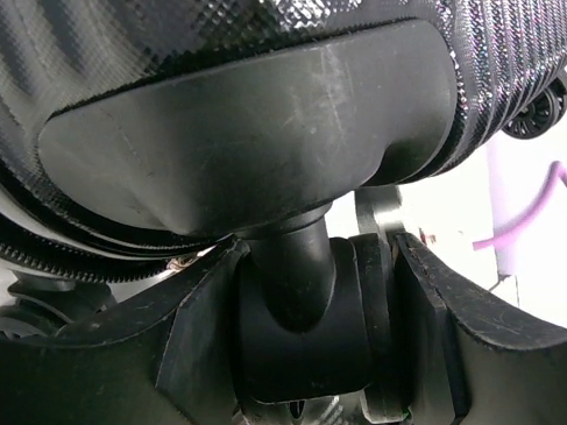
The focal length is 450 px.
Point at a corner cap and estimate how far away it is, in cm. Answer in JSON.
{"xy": [256, 151], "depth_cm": 6.7}
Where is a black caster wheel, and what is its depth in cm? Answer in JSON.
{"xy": [304, 338], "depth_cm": 10.4}
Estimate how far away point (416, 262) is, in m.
0.114
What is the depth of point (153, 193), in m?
0.071
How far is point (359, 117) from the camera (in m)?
0.075
